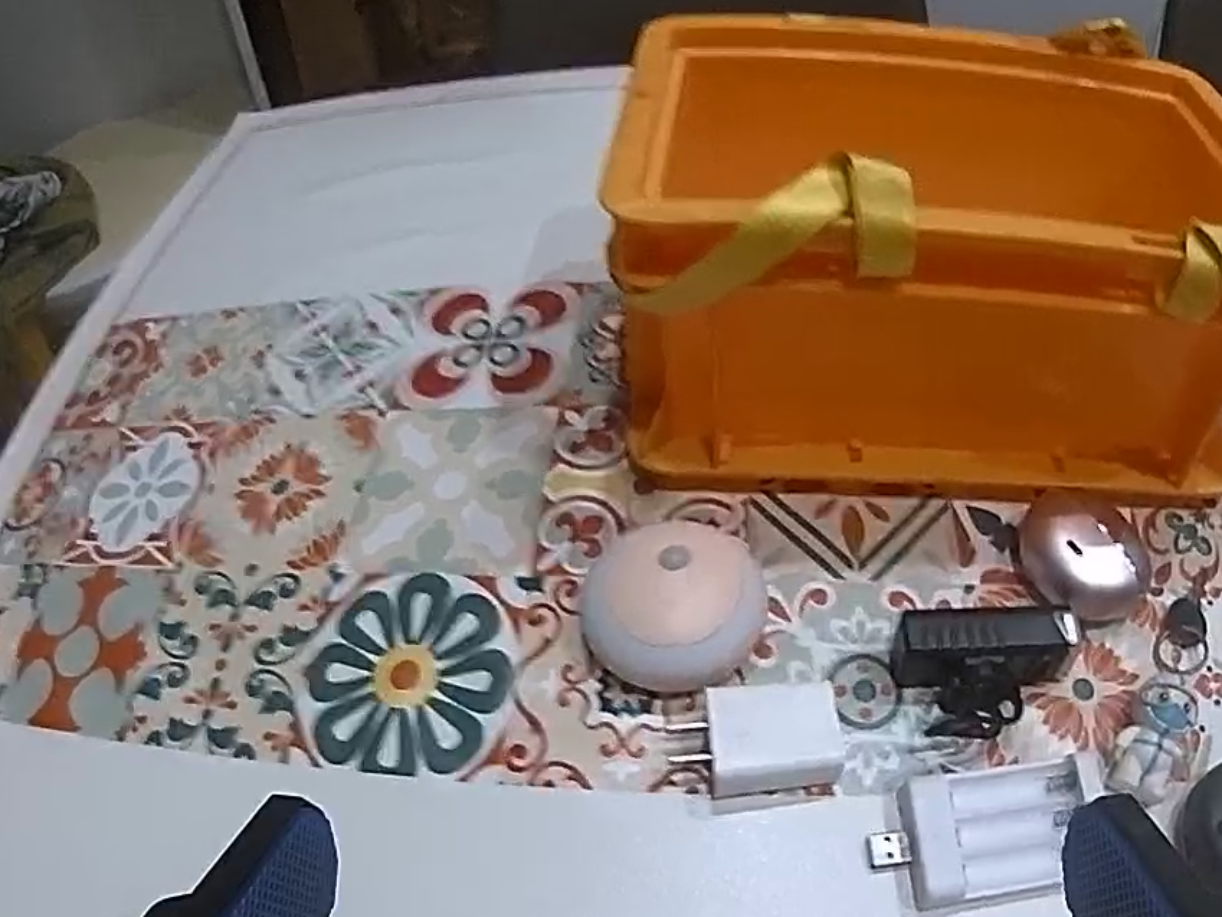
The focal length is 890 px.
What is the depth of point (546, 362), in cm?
45.1
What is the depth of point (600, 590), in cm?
33.6
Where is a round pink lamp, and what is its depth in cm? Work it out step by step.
Pixel: (675, 605)
Opposite edges: (580, 621), (766, 594)
Apparent size = √((766 - 580)² + (621 - 594)²) = 188 px
True size ≈ 7.1 cm
Depth = focal length · true size / apparent size = 890 · 7.1 / 188 = 33.6 cm
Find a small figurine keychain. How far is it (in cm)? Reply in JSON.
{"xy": [1157, 742], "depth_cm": 30.0}
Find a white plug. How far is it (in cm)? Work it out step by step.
Pixel: (769, 742)
Opposite edges: (753, 684), (761, 793)
Apparent size = √((761 - 753)² + (793 - 684)²) = 109 px
True size ≈ 3.9 cm
Depth = focal length · true size / apparent size = 890 · 3.9 / 109 = 31.8 cm
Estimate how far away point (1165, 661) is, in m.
0.34
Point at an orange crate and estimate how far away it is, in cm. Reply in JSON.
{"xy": [942, 353], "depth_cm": 33.2}
